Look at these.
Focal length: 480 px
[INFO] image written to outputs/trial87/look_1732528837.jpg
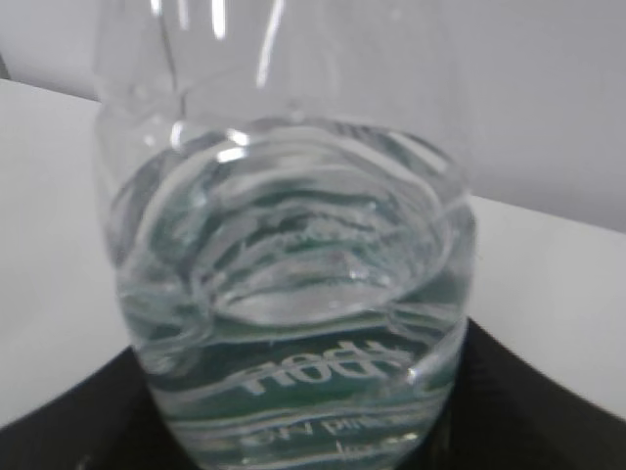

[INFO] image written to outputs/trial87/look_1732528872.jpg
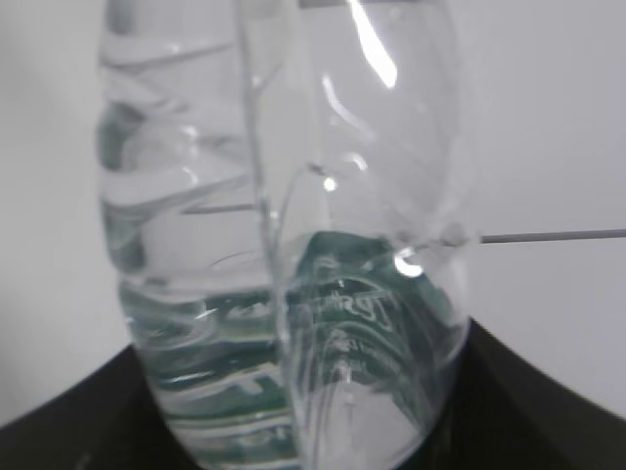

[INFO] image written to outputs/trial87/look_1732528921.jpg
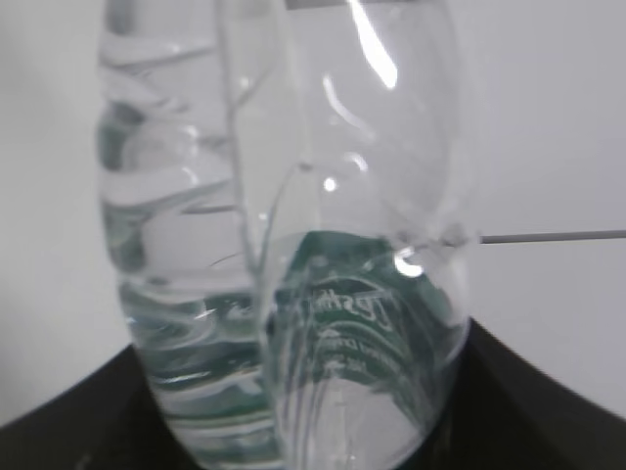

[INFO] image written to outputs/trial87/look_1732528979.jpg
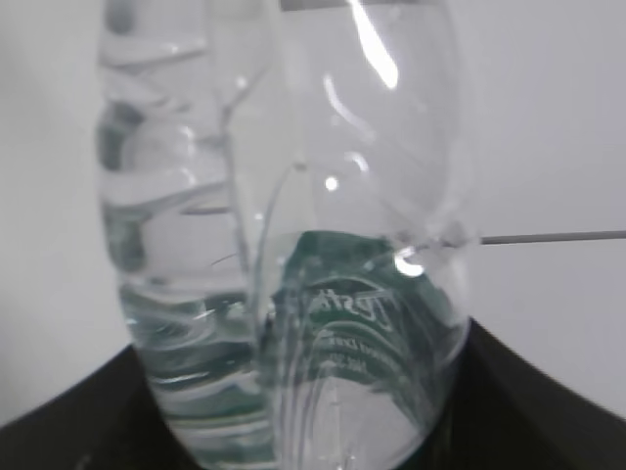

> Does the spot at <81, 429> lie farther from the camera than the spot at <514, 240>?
No.
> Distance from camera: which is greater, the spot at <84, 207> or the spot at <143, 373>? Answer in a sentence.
The spot at <84, 207> sits farther back.
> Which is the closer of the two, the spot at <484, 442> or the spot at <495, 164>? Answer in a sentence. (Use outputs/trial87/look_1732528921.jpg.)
The spot at <484, 442> is closest.
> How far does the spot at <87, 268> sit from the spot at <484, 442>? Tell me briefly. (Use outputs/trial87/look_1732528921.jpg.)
Estimated: 9.9 inches.
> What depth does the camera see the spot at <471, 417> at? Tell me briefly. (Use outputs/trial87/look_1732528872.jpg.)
About 3.3 inches from the camera.
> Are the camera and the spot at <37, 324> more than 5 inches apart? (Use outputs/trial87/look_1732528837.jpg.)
Yes.
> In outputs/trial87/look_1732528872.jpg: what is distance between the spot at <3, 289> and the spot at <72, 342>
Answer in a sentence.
My estimate is 2.3 inches.
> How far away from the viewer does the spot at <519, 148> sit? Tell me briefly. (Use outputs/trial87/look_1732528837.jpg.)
About 11.2 inches from the camera.
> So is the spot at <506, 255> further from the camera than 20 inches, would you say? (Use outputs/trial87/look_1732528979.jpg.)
No.
